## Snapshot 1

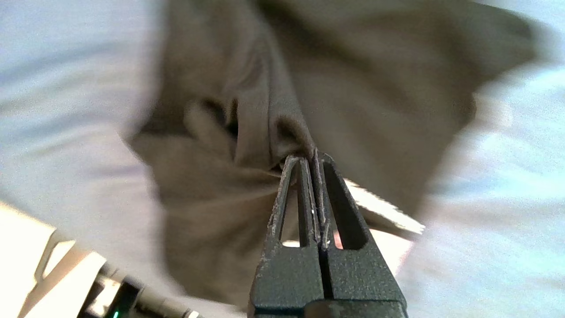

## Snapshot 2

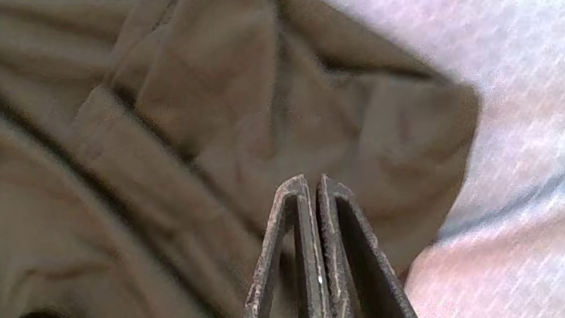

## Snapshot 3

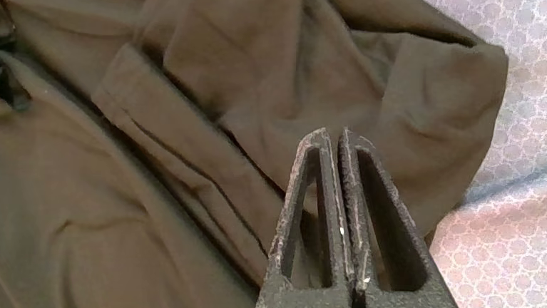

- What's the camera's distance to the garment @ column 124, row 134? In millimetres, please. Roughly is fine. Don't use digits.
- Two hundred sixty-five millimetres
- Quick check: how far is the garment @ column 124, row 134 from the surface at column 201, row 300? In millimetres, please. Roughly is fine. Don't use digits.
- One hundred one millimetres
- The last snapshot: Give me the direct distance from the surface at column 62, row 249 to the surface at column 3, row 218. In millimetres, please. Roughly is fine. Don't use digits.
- Fifty-five millimetres
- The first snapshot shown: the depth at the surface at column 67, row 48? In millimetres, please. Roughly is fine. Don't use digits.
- Two hundred seventeen millimetres
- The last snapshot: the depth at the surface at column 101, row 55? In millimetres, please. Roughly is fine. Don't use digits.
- Two hundred seventy-three millimetres
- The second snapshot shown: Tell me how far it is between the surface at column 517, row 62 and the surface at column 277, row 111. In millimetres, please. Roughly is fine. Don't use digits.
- One hundred seven millimetres
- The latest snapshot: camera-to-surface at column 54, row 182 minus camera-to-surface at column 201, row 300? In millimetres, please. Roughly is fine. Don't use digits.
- Fifty-six millimetres
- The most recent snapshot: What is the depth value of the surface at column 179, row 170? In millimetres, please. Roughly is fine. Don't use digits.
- Two hundred forty-seven millimetres
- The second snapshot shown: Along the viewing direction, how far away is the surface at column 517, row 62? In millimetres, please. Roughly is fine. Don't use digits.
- Two hundred three millimetres
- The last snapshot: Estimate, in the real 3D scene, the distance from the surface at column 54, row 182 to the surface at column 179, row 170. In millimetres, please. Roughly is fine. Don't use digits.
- One hundred five millimetres
